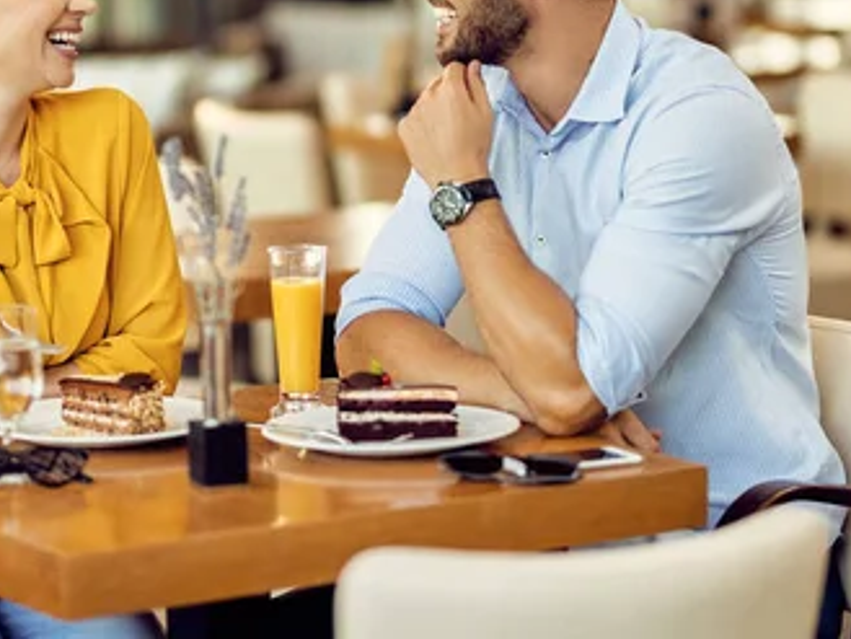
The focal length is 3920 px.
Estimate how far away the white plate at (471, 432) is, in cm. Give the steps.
Edge pixels: (260, 432), (518, 429)
Real size ≈ 25.8 cm
Apparent size = sqrt((518 - 260)^2 + (432 - 429)^2) = 258 px
Depth = focal length * real size / apparent size = 3920 * 25.8 / 258 = 392.0 cm
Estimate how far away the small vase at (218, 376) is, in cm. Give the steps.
Edge pixels: (215, 319), (216, 421)
Real size ≈ 9.6 cm
Apparent size = sqrt((216 - 215)^2 + (421 - 319)^2) = 102 px
Depth = focal length * real size / apparent size = 3920 * 9.6 / 102 = 368.9 cm
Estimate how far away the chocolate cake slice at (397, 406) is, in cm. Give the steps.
Edge pixels: (336, 405), (458, 405)
Real size ≈ 12.0 cm
Apparent size = 458 - 336 = 122 px
Depth = focal length * real size / apparent size = 3920 * 12.0 / 122 = 385.6 cm
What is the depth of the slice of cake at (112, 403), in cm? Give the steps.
Edge pixels: (61, 405), (163, 401)
Real size ≈ 10.4 cm
Apparent size = sqrt((163 - 61)^2 + (405 - 401)^2) = 102 px
Depth = focal length * real size / apparent size = 3920 * 10.4 / 102 = 399.7 cm
